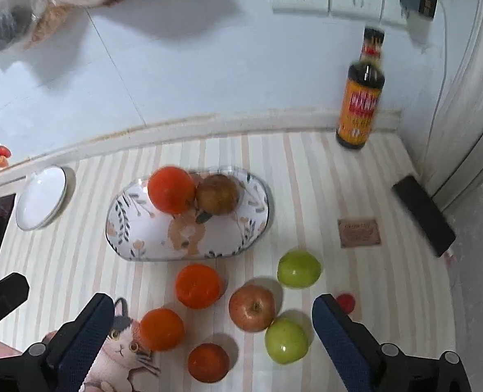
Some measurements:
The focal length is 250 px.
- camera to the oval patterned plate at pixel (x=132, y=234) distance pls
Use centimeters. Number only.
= 40.3
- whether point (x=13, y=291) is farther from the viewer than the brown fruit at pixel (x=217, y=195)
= nope
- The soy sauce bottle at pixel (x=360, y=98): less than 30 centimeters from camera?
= nope
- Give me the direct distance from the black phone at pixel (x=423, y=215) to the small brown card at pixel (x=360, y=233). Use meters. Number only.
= 0.143
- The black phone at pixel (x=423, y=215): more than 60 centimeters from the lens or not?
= nope
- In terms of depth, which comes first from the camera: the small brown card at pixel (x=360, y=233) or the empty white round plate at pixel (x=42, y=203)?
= small brown card
